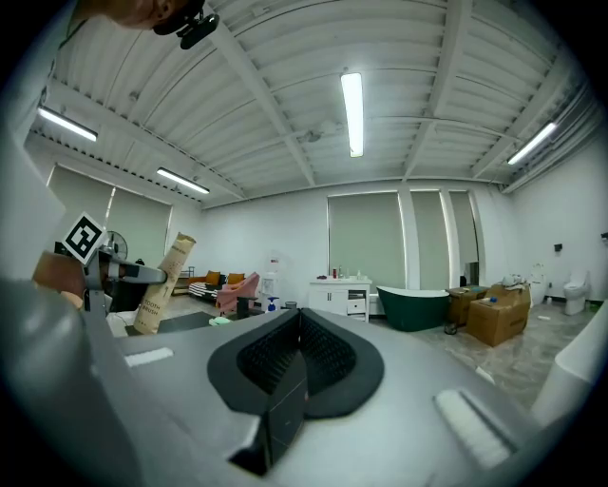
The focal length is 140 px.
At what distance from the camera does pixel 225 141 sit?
180.2 centimetres

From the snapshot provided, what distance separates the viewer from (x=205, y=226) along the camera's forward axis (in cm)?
406.1

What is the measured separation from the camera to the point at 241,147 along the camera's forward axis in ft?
6.575

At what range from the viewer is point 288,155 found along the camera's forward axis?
7.409 feet

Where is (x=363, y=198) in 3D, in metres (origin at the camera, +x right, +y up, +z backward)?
(1.303, 0.888, -2.849)

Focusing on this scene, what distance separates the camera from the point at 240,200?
3.625 meters

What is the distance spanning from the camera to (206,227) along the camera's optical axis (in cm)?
403.9

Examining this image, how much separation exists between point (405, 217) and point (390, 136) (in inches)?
59.47

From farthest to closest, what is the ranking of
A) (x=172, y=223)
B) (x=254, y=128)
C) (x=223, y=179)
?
(x=172, y=223) → (x=223, y=179) → (x=254, y=128)

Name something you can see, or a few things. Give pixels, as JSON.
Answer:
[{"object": "box", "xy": [158, 301]}]

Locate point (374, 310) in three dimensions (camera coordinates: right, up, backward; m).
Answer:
(1.330, -1.286, -2.309)

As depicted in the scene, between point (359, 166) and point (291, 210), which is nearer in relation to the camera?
point (359, 166)

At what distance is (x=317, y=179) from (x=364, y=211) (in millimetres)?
1178

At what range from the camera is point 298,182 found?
3.030m

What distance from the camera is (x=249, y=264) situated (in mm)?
3315

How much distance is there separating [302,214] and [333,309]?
2.013 meters

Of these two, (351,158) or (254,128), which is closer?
(254,128)

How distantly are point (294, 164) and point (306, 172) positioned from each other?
0.299m
